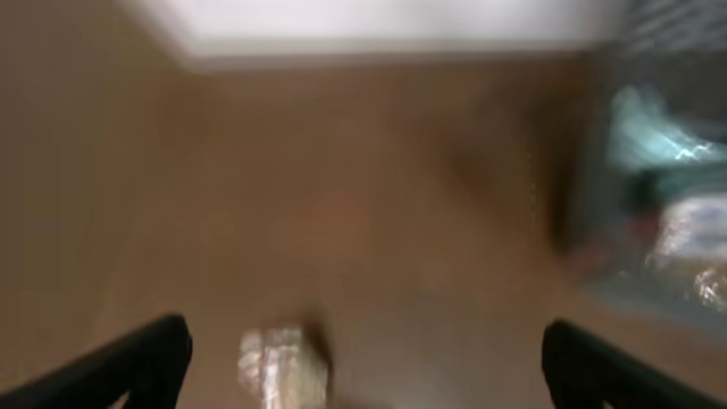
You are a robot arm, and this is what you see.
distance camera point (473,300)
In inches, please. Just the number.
17.3
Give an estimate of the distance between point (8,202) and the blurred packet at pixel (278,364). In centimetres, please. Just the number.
47.7
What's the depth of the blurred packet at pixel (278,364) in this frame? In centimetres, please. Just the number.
42.4
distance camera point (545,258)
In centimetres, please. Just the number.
43.5
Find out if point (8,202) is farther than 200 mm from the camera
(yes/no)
yes
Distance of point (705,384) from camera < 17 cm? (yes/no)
no
